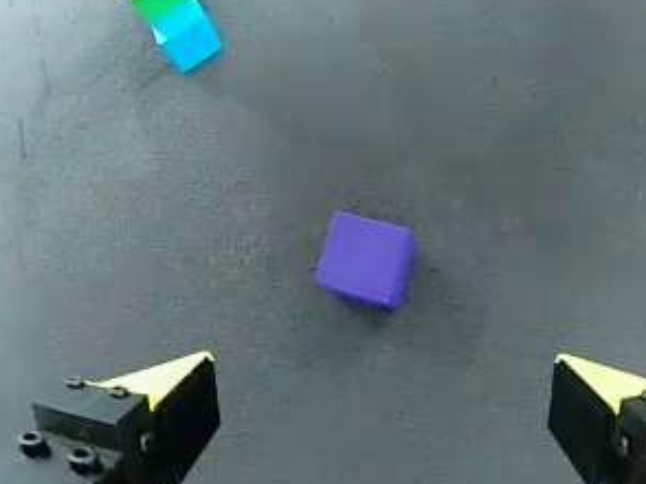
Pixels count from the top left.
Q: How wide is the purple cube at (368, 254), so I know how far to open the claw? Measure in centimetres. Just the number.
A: 3.3
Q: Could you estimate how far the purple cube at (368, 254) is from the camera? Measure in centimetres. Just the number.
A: 17.3
